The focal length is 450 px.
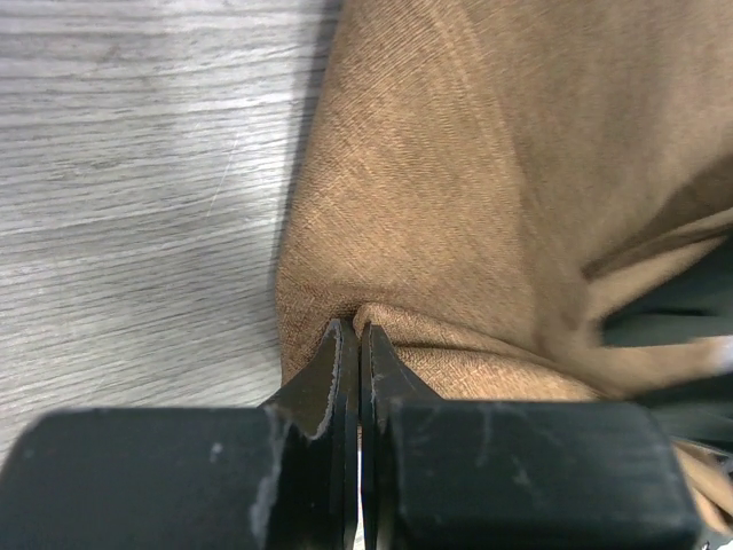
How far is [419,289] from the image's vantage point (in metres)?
0.176

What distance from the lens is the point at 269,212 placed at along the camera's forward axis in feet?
0.467

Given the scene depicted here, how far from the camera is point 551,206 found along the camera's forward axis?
0.198m

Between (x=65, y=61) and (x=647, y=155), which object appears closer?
(x=65, y=61)

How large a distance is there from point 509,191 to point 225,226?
0.114m

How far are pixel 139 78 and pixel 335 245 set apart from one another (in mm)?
73

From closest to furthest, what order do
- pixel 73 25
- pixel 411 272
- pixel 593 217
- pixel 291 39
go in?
pixel 73 25 → pixel 291 39 → pixel 411 272 → pixel 593 217

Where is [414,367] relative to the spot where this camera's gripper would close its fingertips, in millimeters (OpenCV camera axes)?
(20, 15, 17)

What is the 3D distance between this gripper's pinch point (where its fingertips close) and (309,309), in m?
0.019

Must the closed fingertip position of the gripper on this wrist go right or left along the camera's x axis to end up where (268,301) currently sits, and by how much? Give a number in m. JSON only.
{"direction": "left", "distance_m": 0.030}

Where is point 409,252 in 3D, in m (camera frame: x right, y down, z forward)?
(0.016, -0.009, 0.169)

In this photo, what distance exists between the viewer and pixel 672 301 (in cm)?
16.2

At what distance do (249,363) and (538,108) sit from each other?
14.9 centimetres

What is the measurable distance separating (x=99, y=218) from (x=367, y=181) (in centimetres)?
8.1

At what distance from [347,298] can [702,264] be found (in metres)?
0.124

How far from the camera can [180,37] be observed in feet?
0.388

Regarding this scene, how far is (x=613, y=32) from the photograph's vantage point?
0.606ft

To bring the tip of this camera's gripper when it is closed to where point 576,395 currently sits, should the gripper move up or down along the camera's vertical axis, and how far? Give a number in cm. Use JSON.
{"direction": "down", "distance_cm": 3.7}

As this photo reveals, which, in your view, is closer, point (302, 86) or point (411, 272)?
point (302, 86)

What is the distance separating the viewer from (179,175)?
0.128 m

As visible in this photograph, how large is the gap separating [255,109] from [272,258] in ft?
0.150

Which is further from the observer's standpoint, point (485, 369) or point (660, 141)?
point (660, 141)

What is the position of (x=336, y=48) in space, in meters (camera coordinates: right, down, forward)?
(-0.009, -0.068, 0.133)

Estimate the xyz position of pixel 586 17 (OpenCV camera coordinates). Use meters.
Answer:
(0.087, -0.103, 0.176)

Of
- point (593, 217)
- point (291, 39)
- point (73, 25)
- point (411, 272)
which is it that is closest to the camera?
point (73, 25)

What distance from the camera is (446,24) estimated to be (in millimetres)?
146

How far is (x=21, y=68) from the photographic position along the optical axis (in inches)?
4.17
